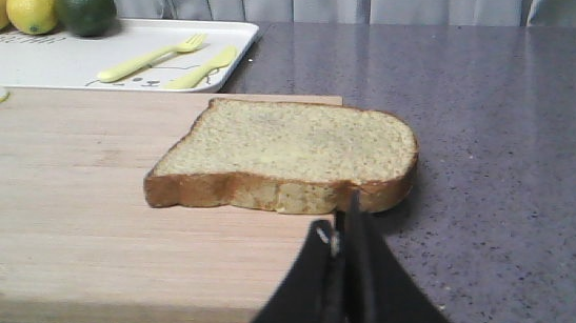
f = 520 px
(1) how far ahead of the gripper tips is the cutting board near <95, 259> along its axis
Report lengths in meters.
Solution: Something like 0.100 m.
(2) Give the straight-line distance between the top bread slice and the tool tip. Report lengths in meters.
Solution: 0.176 m, roughly.
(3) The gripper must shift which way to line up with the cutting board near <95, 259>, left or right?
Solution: Left.
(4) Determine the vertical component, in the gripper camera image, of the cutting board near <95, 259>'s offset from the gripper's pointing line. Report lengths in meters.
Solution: 0.074 m down in the wrist view.
